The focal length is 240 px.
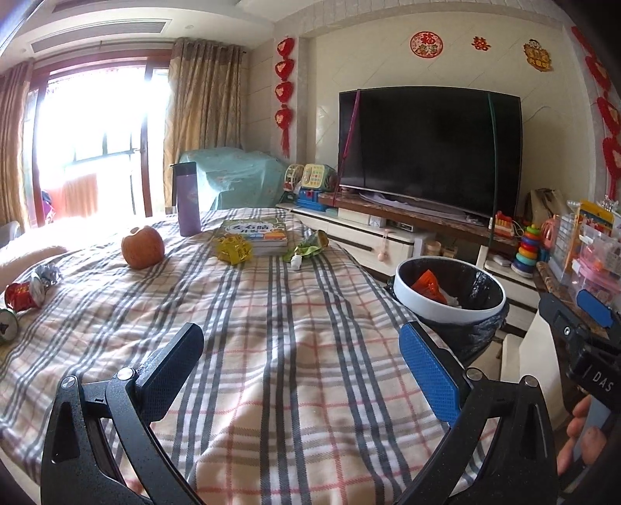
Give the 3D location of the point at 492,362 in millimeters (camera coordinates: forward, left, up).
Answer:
(673, -798, -438)

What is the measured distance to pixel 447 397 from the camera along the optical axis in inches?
2.33

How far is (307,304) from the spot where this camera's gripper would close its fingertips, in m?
0.188

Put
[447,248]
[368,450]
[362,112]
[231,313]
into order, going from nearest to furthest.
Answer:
[368,450] < [231,313] < [447,248] < [362,112]

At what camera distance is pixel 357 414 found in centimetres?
16.5

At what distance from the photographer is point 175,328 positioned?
25.5 cm

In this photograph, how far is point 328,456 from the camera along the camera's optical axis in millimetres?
125

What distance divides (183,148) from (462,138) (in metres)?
2.464

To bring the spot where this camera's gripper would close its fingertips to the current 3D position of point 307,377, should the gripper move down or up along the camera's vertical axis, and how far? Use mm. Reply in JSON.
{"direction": "down", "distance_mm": 78}

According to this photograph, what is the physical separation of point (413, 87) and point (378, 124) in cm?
35.6

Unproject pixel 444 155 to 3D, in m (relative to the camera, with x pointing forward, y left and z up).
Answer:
(1.067, -0.805, 0.555)

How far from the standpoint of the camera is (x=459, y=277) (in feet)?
1.303

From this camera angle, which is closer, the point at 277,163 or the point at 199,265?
the point at 199,265

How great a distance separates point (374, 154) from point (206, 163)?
1.459m

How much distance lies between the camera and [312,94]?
181.6 centimetres

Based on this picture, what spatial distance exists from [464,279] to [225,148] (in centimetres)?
248.8

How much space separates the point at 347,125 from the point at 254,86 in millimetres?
1668

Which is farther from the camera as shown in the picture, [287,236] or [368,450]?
[287,236]

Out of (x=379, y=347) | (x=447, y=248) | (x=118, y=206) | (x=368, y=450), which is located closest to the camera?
(x=368, y=450)

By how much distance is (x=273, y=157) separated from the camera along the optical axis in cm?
207.1

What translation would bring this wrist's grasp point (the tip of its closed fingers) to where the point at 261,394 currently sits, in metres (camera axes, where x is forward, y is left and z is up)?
(0.047, 0.031, -0.082)

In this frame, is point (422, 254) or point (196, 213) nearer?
point (196, 213)

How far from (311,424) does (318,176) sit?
67.89 inches

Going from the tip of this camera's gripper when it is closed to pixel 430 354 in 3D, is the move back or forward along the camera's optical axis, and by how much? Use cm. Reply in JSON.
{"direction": "back", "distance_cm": 5.2}

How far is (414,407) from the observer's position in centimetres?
16.3

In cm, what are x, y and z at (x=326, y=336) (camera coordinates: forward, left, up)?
(26.1, -3.1, -9.1)

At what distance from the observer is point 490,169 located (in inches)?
34.48
